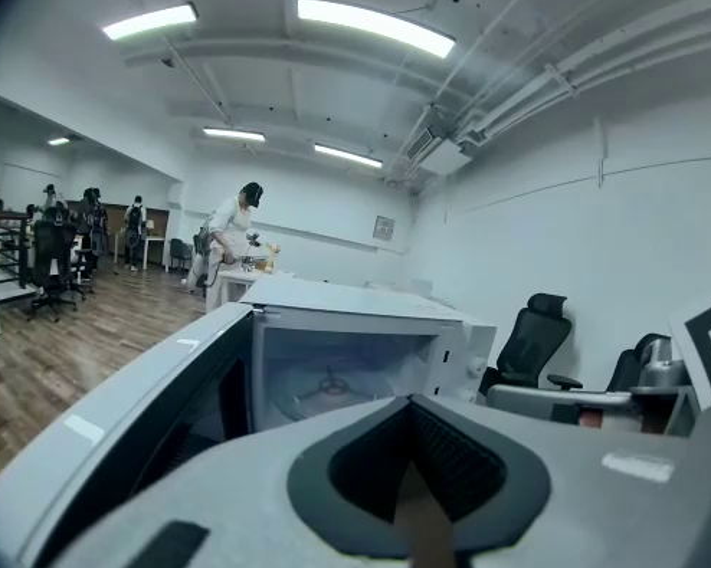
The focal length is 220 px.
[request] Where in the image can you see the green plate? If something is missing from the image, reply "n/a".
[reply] n/a
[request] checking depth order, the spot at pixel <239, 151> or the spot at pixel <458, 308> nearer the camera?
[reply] spot at pixel <458, 308>
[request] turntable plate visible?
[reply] Yes
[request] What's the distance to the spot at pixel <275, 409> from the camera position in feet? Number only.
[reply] 1.2
